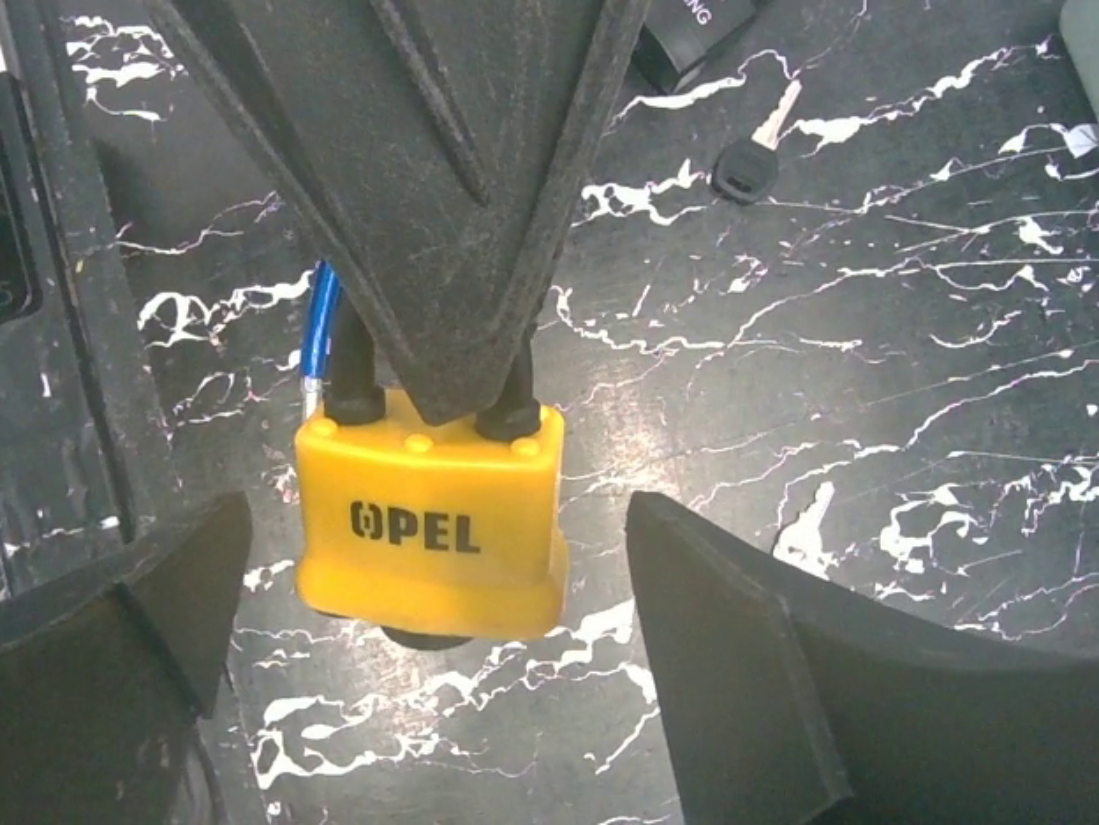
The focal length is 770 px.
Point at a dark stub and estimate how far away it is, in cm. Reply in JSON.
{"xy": [425, 635], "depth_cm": 14.0}
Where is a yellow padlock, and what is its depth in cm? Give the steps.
Location: (428, 526)
Opposite edges: (302, 508), (557, 519)
Span in the image = sqrt((557 - 302)^2 + (519 - 508)^2) = 255 px
Physical span ≈ 4.3 cm
Distance = focal length * physical span / span in the image = 770 * 4.3 / 255 = 13.0 cm
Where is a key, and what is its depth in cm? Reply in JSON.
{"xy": [758, 156], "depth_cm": 34.8}
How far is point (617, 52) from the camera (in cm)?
8.8
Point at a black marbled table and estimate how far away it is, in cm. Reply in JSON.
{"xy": [934, 332], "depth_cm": 34.2}
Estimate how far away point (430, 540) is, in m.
0.126
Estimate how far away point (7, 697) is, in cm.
6.7
